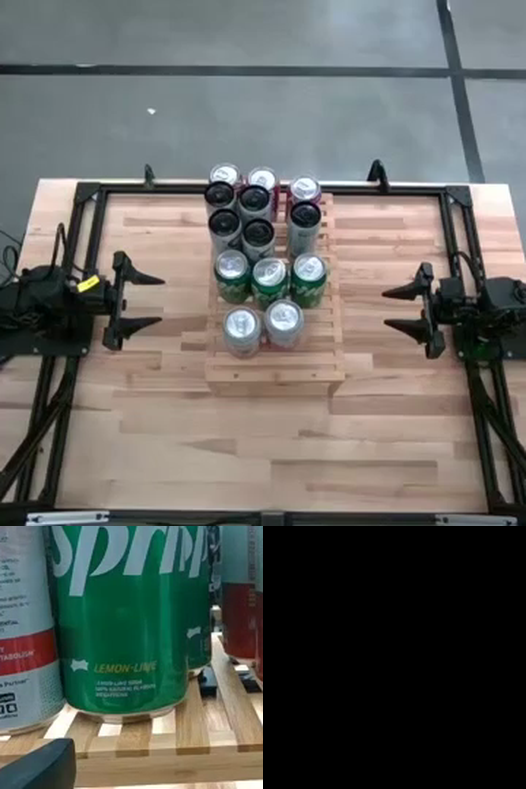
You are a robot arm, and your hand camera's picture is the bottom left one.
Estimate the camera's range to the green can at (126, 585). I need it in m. Somewhere near 0.200 m.
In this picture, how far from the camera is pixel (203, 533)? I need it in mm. That's 270 mm.
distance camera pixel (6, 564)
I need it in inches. I'd estimate 7.9 in.
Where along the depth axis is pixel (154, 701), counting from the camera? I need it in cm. It's roughly 21.8 cm from the lens.
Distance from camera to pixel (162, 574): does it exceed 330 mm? No
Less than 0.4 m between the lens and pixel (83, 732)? Yes
